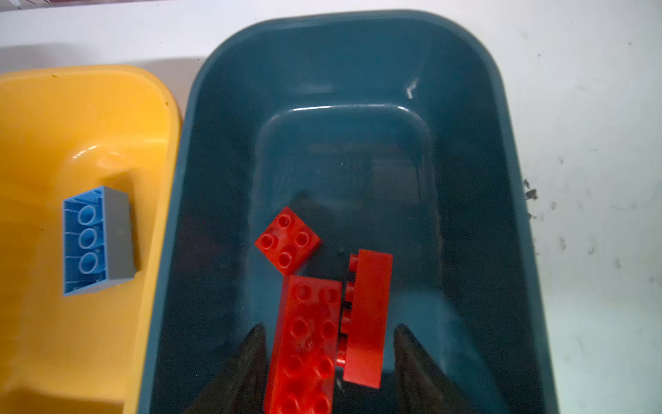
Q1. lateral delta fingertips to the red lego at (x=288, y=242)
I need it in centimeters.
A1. left: 2.5

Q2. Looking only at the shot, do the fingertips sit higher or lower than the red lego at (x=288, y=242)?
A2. lower

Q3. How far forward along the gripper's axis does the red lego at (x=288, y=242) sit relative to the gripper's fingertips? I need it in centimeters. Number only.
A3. 6.3

